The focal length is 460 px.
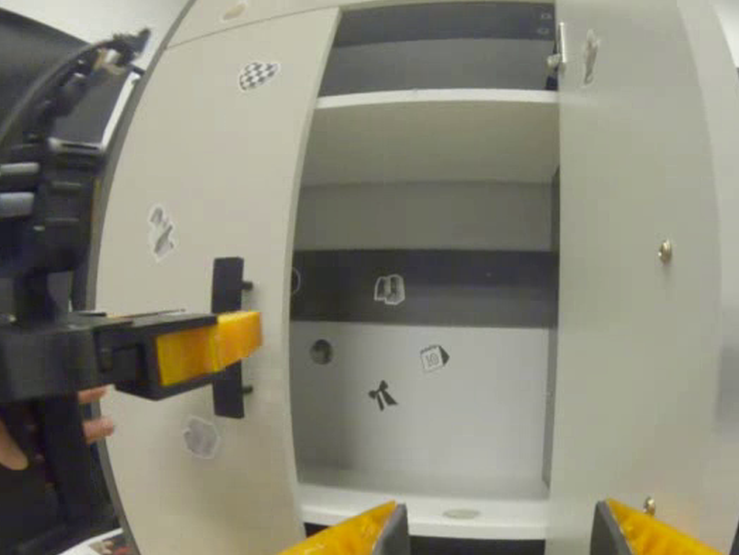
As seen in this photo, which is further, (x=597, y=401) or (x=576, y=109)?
(x=576, y=109)

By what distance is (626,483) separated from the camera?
0.137 metres

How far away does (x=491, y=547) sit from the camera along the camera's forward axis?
502 mm

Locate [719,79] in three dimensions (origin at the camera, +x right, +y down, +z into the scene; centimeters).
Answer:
(9.1, -7.0, 8.8)

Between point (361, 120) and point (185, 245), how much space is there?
0.224 meters

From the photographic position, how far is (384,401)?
661 mm

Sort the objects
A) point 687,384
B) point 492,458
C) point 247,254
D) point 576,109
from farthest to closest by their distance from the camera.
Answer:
point 492,458 → point 247,254 → point 576,109 → point 687,384

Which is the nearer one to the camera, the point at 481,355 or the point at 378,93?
the point at 378,93

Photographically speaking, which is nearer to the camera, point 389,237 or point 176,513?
point 176,513

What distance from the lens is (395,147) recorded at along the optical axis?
0.530m

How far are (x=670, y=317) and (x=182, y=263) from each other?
1.353 feet

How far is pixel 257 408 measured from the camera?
0.377 meters

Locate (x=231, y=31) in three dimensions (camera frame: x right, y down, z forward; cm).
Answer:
(-18.8, -32.9, 44.9)

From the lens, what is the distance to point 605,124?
0.660ft

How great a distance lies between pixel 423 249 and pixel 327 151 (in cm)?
22.1

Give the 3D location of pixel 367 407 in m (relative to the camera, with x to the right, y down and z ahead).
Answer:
(-0.009, 0.222, 0.667)

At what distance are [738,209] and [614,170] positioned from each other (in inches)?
4.39

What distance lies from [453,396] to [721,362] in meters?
0.582

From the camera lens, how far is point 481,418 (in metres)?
0.618

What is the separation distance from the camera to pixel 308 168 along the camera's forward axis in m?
0.630

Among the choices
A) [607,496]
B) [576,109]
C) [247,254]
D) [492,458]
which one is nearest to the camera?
[607,496]

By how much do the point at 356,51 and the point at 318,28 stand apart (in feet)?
0.470

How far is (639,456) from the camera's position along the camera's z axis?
0.416 feet
